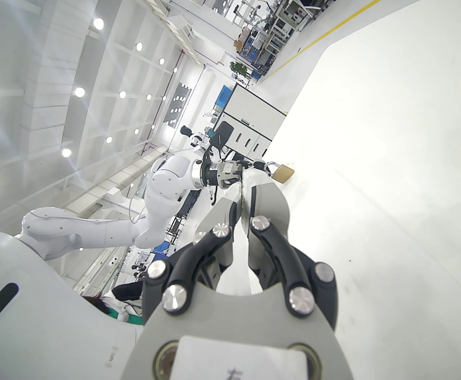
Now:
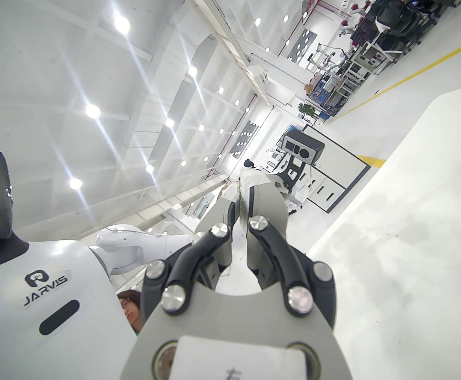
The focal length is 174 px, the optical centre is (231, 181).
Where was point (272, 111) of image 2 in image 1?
[204, 70]
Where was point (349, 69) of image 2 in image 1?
[275, 25]
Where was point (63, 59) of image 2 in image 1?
out of view
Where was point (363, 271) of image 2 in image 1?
hidden
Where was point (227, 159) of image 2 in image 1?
[162, 130]
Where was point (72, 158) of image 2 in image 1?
out of view
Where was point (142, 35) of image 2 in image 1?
out of view
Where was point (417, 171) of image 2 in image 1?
[306, 111]
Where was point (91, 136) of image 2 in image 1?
out of view
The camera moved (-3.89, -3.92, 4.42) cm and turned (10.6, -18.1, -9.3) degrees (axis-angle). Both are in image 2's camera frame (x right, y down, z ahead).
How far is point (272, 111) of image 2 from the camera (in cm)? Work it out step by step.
Match in image 1: (204, 70)
Lens distortion: small
Corrected for the turn = (204, 70) rotated by (-10.6, 18.1, 9.3) degrees = (274, 111)
Disparity in x = 274 - 272 = 2 px, too small to triangulate
Estimated depth ≈ 716.1 cm
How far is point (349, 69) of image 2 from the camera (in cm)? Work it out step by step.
Match in image 1: (275, 25)
Lens distortion: too large to triangulate
Estimated depth ≈ 506.6 cm
